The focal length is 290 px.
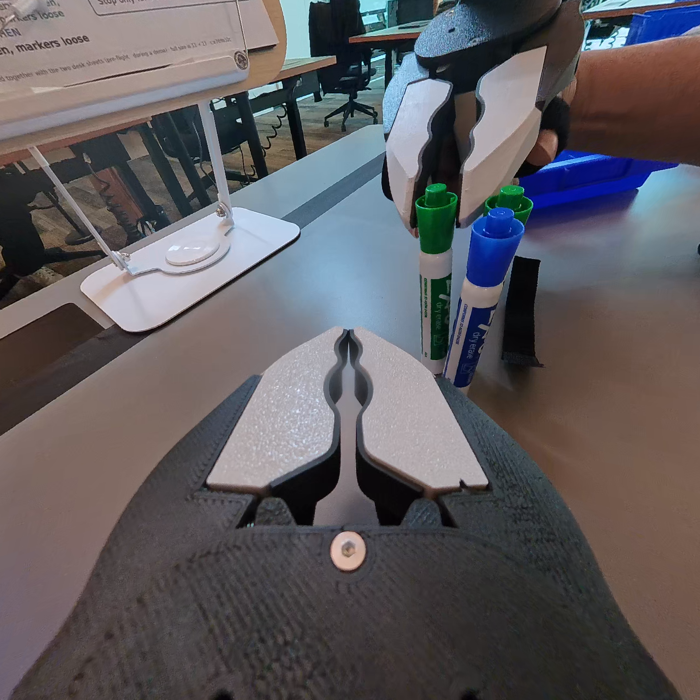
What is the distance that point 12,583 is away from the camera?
0.502ft

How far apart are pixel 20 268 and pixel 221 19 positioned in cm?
194.9

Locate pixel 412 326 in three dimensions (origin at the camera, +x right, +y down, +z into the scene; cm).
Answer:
(5.2, -2.0, 24.5)

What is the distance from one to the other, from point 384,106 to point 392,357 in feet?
0.517

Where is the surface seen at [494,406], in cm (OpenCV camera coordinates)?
(9.3, 3.6, 18.9)

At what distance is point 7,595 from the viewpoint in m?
0.149

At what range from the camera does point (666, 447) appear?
0.162 metres

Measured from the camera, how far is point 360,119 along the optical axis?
12.198ft

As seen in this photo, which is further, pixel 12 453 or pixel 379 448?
pixel 12 453

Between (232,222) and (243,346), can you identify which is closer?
(243,346)

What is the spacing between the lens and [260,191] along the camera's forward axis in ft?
1.569

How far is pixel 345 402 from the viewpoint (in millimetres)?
203

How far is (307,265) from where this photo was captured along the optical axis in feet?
1.052

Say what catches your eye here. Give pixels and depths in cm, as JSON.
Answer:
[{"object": "white sign stand", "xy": [189, 265], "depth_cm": 33.1}, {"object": "black strap", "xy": [521, 314], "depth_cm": 23.4}, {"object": "blue marker", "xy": [488, 288], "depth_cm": 12.5}]

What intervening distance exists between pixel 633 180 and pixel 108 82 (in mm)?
501

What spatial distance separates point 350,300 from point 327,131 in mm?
4152

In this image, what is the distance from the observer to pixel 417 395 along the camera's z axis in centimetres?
8.8

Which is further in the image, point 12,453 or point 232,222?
point 232,222
